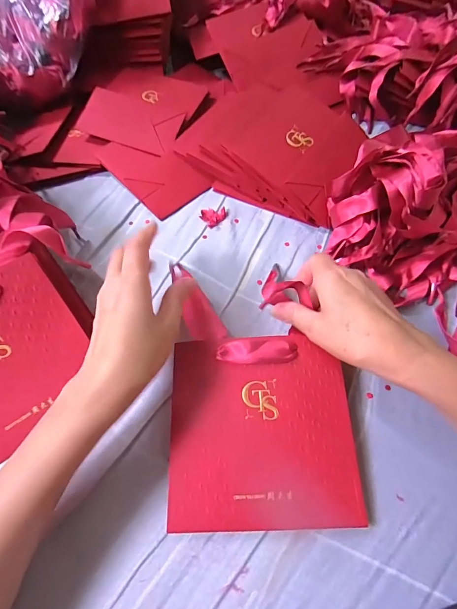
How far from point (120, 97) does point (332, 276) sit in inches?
16.30

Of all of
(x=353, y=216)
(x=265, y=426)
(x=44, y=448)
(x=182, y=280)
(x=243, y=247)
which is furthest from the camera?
(x=243, y=247)

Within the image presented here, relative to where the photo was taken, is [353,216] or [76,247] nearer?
[353,216]

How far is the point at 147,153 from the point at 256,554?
17.11 inches

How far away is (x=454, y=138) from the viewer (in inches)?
14.52

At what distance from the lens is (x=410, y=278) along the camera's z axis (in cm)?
32.1

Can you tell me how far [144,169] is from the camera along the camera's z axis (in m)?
0.417

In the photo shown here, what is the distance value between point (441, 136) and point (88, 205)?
0.426 metres

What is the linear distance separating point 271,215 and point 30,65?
37.0cm

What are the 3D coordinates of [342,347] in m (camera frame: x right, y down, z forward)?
(0.081, 0.030, 0.237)

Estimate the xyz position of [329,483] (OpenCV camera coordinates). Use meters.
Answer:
(0.073, 0.128, 0.241)

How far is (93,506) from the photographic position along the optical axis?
0.257 meters

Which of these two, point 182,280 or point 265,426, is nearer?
point 265,426

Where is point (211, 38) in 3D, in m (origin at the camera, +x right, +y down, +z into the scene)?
(-0.026, -0.392, 0.495)

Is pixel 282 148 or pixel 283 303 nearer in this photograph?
pixel 283 303

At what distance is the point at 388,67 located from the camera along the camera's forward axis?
0.414 m

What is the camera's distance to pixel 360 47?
45.5 cm

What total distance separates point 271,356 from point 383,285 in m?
0.136

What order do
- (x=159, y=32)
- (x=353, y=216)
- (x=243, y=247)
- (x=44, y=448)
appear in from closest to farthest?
1. (x=44, y=448)
2. (x=353, y=216)
3. (x=243, y=247)
4. (x=159, y=32)

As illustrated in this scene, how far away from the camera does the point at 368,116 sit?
46.7 cm

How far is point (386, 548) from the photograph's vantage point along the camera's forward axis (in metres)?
0.234

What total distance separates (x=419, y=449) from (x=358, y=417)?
0.049m

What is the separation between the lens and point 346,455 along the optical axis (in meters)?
0.250
